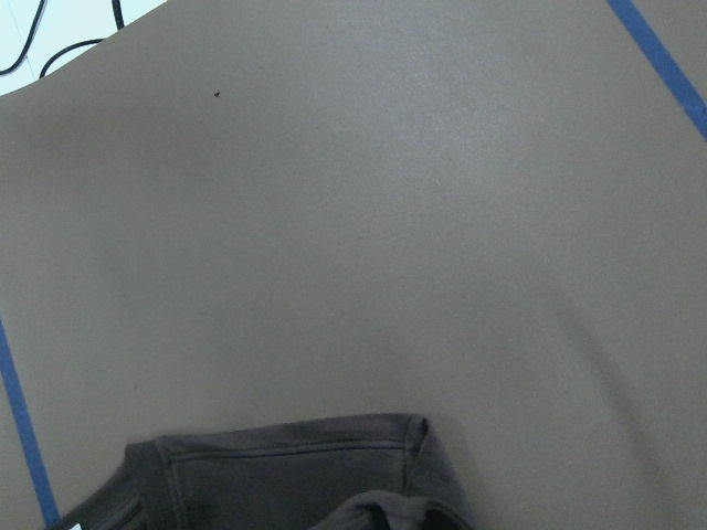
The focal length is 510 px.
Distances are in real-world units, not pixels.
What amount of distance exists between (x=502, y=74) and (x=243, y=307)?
0.615ft

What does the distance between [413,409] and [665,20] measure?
23.5 centimetres

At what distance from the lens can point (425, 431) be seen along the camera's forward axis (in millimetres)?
250

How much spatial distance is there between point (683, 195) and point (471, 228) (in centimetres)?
10.0

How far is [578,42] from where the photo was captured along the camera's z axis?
0.874ft

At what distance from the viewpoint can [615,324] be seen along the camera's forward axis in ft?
0.79

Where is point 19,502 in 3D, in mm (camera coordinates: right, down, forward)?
(-191, 137, 289)

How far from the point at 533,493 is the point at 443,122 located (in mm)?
190

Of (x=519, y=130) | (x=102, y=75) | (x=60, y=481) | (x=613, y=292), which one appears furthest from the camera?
(x=102, y=75)

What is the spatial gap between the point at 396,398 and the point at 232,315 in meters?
0.10

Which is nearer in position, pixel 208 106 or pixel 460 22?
pixel 460 22

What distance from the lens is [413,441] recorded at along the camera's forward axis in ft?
0.82

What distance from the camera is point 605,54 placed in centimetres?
26.2

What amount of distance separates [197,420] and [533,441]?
172mm

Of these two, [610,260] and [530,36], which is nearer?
[610,260]

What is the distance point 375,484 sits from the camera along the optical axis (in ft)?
0.81

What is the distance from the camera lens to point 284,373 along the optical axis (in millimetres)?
269

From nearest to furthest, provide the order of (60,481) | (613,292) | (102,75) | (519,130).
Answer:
(613,292) → (519,130) → (60,481) → (102,75)

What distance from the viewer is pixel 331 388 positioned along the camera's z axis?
0.26 meters

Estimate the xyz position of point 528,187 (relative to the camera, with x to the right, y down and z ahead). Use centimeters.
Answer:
(8.8, -3.9, 25.9)

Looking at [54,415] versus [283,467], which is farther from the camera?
[54,415]

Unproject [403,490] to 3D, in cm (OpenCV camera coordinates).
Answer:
(2.3, 10.9, 24.5)

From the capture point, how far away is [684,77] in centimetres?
25.2
